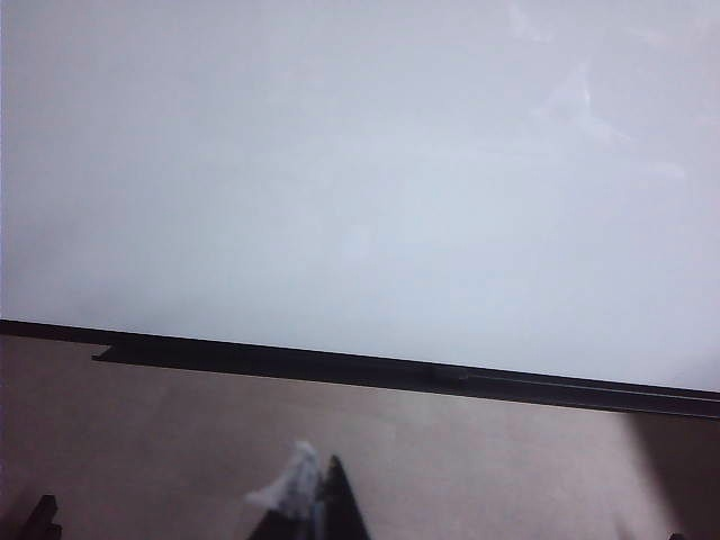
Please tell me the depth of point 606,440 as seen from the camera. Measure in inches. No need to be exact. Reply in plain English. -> In camera coordinates, point 606,440 has a depth of 21 inches.
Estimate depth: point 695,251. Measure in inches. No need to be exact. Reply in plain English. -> The estimated depth of point 695,251 from the camera is 17 inches.
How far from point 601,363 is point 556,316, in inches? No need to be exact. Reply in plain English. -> A straight line from point 556,316 to point 601,363 would be 3 inches long.
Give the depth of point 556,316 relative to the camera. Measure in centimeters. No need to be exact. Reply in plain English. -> Looking through the camera, point 556,316 is about 47 centimeters away.
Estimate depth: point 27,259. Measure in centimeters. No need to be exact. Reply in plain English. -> The distance from the camera to point 27,259 is 45 centimeters.
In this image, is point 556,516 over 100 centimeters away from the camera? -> no
